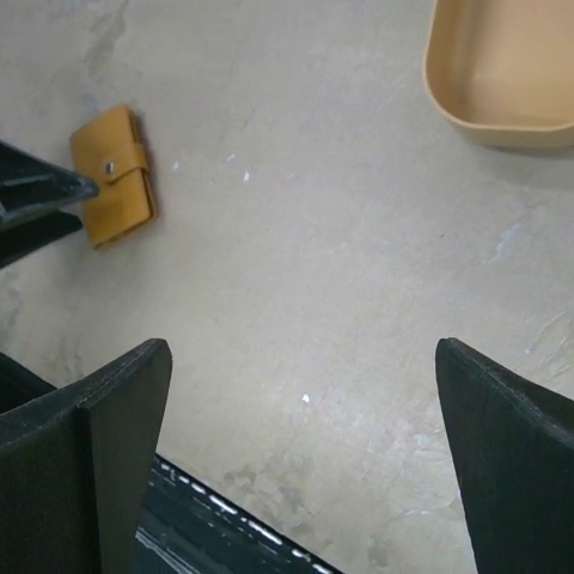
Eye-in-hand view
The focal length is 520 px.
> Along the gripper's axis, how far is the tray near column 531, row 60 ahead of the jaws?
Depth-wise, along the approach, the tray near column 531, row 60 lies in front of the fingers by 197mm.
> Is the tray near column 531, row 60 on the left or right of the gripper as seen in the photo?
The side of the gripper that the tray near column 531, row 60 is on is the right.
